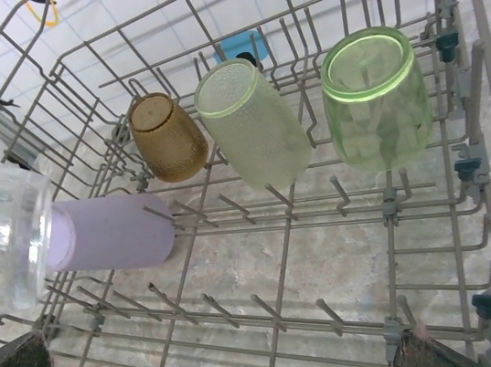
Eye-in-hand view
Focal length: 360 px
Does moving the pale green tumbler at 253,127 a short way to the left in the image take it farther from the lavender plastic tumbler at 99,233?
no
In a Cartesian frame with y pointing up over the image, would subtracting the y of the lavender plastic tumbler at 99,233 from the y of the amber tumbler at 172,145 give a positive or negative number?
positive
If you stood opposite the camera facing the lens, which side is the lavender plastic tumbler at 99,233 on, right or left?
right
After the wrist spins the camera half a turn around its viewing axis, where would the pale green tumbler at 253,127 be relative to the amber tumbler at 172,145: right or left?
left
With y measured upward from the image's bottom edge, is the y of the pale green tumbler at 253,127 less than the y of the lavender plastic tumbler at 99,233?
no
